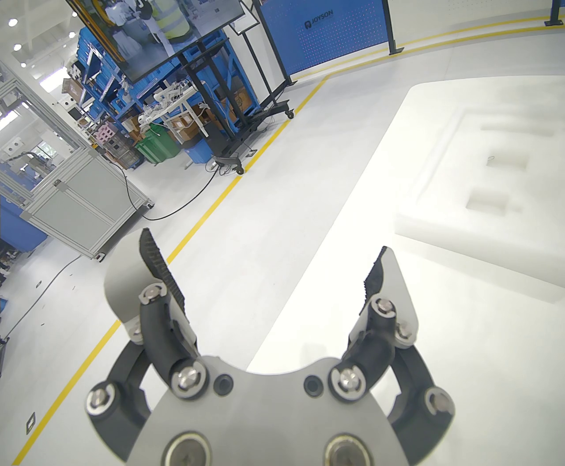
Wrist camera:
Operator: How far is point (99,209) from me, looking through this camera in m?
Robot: 2.27 meters
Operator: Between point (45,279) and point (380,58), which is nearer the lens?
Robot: point (380,58)
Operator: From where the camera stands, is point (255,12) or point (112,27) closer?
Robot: point (112,27)
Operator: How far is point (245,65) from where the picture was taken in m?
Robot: 2.77 meters
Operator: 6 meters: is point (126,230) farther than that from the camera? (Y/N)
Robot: N
